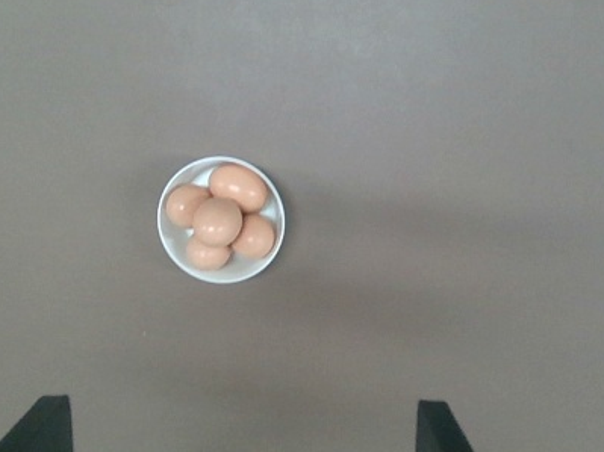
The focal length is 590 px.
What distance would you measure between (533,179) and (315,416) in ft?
1.080

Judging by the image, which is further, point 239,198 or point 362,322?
point 362,322

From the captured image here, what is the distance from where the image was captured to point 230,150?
1.881ft

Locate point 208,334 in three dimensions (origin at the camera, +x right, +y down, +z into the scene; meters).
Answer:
(-0.099, 0.114, 0.617)

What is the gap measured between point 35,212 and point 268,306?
0.260 m

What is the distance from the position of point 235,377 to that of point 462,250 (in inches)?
10.61

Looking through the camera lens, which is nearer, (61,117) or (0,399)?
(61,117)

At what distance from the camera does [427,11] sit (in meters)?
0.534

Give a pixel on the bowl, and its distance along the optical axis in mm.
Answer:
(227, 275), 556 mm

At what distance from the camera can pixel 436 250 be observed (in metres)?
0.583

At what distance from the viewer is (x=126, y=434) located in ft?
2.124

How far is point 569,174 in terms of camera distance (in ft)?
1.837

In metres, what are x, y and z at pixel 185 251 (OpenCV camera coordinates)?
(-0.111, 0.024, 0.559)

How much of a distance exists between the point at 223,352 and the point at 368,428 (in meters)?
0.173

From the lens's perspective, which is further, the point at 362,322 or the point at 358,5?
the point at 362,322

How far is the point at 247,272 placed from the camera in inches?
21.74

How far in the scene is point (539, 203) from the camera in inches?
22.34

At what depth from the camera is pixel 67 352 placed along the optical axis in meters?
0.630
